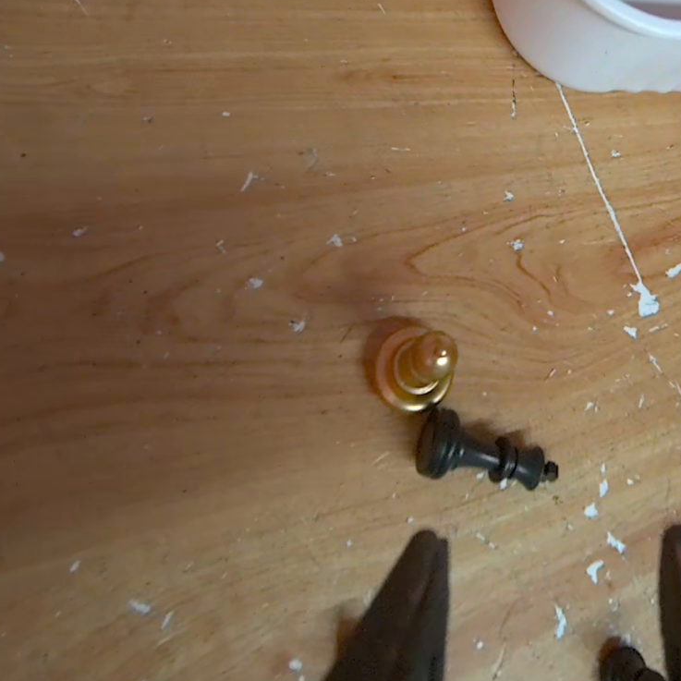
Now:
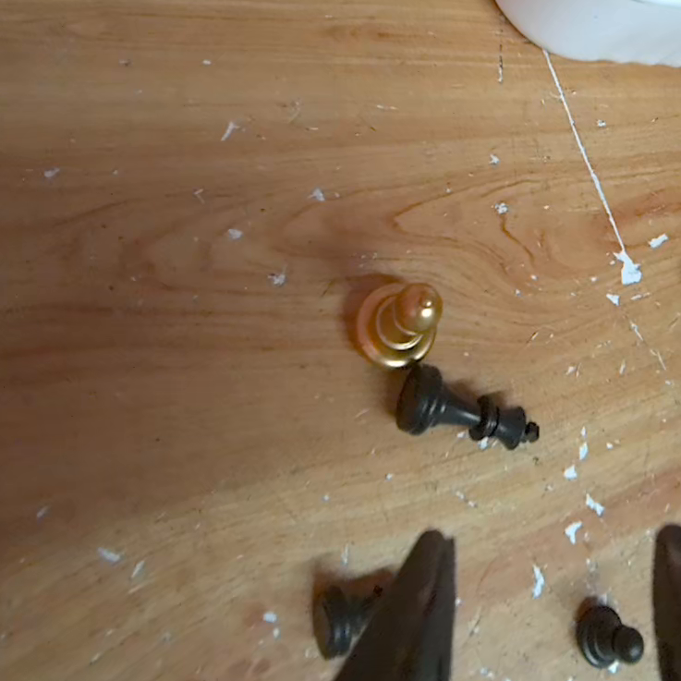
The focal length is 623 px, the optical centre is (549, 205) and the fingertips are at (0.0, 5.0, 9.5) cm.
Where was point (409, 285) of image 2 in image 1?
[426, 331]
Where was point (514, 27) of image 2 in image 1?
[525, 61]
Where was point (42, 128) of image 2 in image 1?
[71, 188]
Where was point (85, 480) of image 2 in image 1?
[115, 532]
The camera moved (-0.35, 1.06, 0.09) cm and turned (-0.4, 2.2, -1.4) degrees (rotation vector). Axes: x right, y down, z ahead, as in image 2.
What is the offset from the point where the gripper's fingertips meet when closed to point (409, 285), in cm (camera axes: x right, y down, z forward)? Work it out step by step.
Match in image 1: (426, 331)
Lens distortion: small
Corrected for the turn = (426, 331) rotated by (0.4, -2.2, 1.4) degrees = (398, 324)
Shift in y = 324 - 285 = 39 px
Pixels from centre = 324 - 205 = 119 px
Depth = (focal length * move down - pixels from centre * move ahead) / shift = (623 * 1.06 - 119 * 0.09) / 39 = (660.38 - 10.71) / 39 = 649.67 / 39 = 16.7 cm
Right of the camera = (x - centre x) * depth / focal length = (409 - 549) * 16.7 / 623 = -3.8 cm
Down from the camera = (y - centre y) * depth / focal length = (285 - 205) * 16.7 / 623 = 2.1 cm
Offset = (right, down, depth) - fingertips = (-3.8, 2.1, 16.7) - (0.0, 5.0, 9.5) = (-3.8, -2.9, 7.2) cm
Would the fingertips close on that exact spot? no
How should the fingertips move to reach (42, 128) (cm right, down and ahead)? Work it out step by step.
Match in image 1: (71, 188)
Lens distortion: small, but non-square pixels can throw off triangulation
Depth ≈ 17.3 cm
Right of the camera = (x - centre x) * depth / focal length = (42 - 549) * 17.3 / 623 = -14.1 cm
Down from the camera = (y - centre y) * depth / focal length = (128 - 205) * 17.3 / 623 = -2.1 cm
Offset = (right, down, depth) - fingertips = (-14.1, -2.1, 17.3) - (0.0, 5.0, 9.5) = (-14.1, -7.1, 7.8) cm
Would the fingertips close on that exact spot? no
